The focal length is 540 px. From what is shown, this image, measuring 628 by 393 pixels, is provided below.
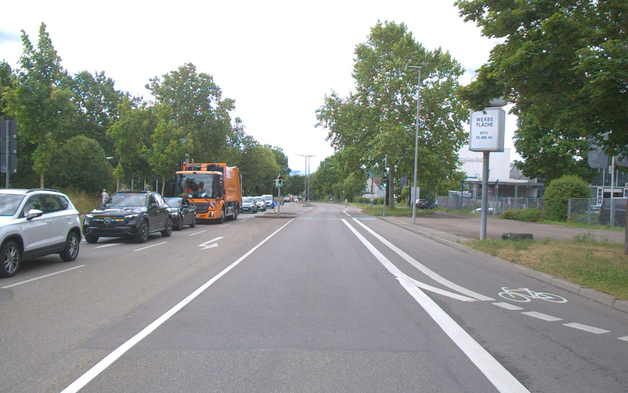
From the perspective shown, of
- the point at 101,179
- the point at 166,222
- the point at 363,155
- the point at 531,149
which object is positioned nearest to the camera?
the point at 166,222

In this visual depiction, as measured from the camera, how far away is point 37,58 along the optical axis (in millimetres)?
21572

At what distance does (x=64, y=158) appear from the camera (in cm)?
4215

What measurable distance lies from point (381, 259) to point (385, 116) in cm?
3703

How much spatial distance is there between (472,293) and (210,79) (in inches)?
2602

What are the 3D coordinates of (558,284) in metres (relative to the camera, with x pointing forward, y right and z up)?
(9.47, 4.26, -1.46)

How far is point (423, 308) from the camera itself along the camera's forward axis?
735cm

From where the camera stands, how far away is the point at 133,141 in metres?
30.2

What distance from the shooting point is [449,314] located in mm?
7102

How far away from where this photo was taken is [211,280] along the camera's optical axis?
9656 millimetres

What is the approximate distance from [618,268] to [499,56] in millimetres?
5008

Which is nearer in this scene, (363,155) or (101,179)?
(101,179)

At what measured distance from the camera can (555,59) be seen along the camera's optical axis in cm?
1147

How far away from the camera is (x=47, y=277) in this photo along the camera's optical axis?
9835mm

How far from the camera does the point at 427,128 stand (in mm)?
50351

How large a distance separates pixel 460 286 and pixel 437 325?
2.80m

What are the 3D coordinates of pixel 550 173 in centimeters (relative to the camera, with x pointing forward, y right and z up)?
(4002, 1750, 166)

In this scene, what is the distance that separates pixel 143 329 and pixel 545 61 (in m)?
9.87

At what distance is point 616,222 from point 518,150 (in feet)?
45.8

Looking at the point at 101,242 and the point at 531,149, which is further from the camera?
the point at 531,149

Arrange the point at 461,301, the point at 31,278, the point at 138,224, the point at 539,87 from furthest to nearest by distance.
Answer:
the point at 138,224 → the point at 539,87 → the point at 31,278 → the point at 461,301

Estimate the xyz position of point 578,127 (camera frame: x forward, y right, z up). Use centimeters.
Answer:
(1291, 631, 157)
